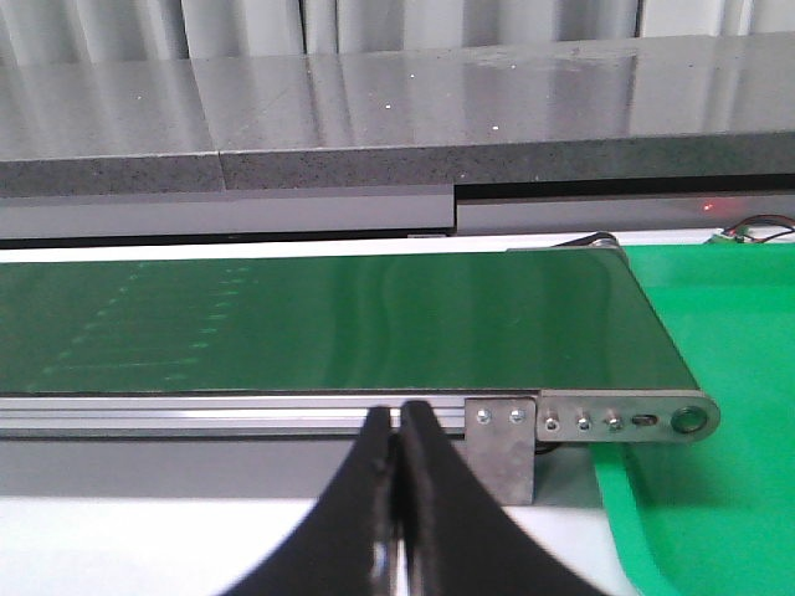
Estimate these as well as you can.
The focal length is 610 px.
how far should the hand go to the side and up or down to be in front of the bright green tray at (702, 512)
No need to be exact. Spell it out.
one hundred forty-eight millimetres right / one hundred forty-one millimetres down
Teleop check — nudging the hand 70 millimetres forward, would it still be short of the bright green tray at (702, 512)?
yes
